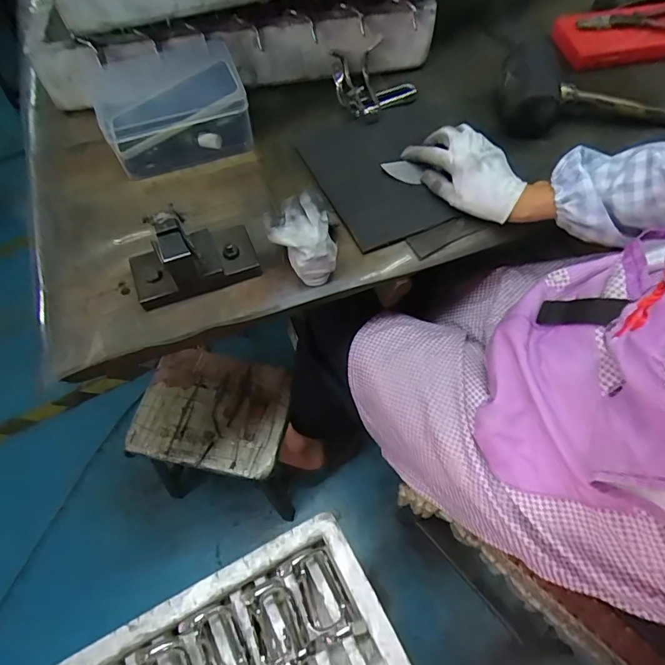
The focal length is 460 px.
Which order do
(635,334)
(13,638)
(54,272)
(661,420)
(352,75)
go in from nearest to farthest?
(661,420) < (635,334) < (54,272) < (352,75) < (13,638)

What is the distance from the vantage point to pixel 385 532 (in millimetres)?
1115

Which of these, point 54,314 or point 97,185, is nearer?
point 54,314

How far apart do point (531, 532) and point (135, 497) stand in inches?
44.61

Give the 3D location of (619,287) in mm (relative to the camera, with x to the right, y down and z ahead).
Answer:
(252, -40, 400)

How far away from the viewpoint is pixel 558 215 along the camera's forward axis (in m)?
0.496

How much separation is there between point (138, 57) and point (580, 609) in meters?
0.823

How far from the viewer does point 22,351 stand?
4.516 ft

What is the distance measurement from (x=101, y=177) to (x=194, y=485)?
86.7 centimetres

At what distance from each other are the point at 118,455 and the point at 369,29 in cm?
117.5

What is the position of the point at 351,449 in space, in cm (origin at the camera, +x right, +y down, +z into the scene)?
(4.7, 29.0, 113.3)

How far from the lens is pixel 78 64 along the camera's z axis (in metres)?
0.578

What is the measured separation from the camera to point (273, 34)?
0.615 metres

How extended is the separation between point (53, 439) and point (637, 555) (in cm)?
129.4

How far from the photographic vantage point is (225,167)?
0.603 m

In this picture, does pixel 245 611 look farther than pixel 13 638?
No

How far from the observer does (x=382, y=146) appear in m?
0.653

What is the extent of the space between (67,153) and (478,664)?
1.205 meters

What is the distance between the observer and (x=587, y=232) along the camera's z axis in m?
0.495

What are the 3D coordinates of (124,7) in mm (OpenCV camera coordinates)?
(-241, -376, 526)

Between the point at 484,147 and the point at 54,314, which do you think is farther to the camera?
the point at 484,147

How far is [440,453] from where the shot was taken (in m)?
0.484

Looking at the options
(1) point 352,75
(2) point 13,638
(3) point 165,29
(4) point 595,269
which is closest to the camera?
(4) point 595,269
